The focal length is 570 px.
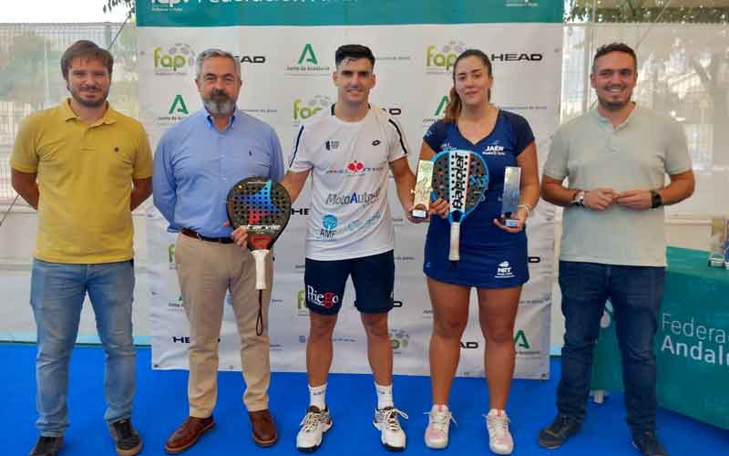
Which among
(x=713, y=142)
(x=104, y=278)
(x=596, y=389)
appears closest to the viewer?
(x=104, y=278)

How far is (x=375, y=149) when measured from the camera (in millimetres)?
2531

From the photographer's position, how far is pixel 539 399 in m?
3.24

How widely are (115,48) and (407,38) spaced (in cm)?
198

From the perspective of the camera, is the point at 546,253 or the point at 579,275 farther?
the point at 546,253

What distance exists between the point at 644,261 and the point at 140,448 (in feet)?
7.83

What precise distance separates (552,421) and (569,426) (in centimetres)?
16

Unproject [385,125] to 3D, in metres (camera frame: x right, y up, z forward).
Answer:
(0.09, 0.46, 2.59)

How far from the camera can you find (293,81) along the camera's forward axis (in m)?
3.43

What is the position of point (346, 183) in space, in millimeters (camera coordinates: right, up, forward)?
(-78, 194, 2514)

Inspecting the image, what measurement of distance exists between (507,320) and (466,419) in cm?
73

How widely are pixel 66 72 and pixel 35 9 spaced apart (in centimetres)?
193

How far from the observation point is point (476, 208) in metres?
2.44

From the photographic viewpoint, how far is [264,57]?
3424 mm

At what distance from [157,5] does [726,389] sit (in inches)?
144

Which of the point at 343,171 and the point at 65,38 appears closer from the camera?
the point at 343,171

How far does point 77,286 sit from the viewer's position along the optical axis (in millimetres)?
2461

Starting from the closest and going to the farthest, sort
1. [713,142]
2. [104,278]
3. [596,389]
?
[104,278], [596,389], [713,142]

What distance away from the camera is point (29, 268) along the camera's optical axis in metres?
4.21

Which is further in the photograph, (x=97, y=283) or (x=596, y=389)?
(x=596, y=389)

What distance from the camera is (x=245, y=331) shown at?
270cm

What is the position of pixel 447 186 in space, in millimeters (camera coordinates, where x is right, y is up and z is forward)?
(344, 171, 2365)

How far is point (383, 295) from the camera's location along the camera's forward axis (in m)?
2.58
